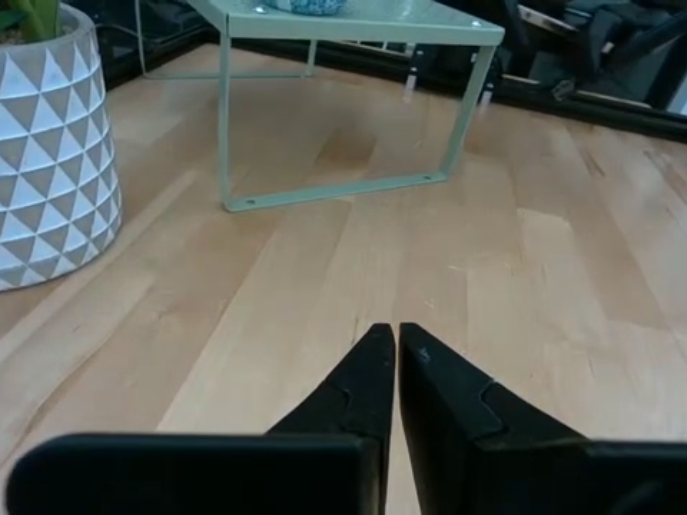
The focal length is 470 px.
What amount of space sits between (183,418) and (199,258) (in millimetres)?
117

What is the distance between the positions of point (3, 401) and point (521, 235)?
0.354 m

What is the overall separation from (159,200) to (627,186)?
467 mm

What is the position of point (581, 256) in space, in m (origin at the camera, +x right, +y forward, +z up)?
(0.191, 0.367, 0.000)

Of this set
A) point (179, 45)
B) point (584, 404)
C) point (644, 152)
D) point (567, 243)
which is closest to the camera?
point (584, 404)

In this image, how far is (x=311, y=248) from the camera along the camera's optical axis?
324 millimetres

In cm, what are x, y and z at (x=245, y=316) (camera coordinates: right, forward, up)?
(-5.6, 26.4, -3.4)

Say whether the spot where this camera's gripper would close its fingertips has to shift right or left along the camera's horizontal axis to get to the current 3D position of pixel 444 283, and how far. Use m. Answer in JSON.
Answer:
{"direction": "right", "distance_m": 0.057}

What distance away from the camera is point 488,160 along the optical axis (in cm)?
49.1

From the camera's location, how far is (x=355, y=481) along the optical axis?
0.116ft

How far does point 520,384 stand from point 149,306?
21.1cm

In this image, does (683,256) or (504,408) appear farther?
(683,256)

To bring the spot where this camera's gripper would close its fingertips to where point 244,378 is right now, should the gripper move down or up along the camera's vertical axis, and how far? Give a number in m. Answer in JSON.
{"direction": "down", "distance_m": 0.040}

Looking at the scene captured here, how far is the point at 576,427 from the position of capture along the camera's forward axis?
236 mm

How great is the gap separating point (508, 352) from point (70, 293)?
0.830 ft

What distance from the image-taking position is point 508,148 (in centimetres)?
53.0

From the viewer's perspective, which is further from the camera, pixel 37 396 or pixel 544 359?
pixel 544 359

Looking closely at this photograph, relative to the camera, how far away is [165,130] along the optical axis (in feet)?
1.443

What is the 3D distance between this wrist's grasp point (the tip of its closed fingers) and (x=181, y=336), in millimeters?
170

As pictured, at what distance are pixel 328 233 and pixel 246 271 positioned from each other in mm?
73

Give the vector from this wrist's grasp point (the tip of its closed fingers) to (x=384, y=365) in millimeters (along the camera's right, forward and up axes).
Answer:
(-4, -29, 1)

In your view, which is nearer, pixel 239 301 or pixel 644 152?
pixel 239 301

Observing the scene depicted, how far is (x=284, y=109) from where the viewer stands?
525 millimetres

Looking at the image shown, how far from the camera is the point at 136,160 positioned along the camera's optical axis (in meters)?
0.387

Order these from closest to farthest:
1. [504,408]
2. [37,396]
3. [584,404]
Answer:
[504,408], [37,396], [584,404]

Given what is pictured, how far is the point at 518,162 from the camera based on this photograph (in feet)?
1.639

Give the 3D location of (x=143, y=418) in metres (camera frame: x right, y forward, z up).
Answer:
(-0.089, 0.206, -0.072)
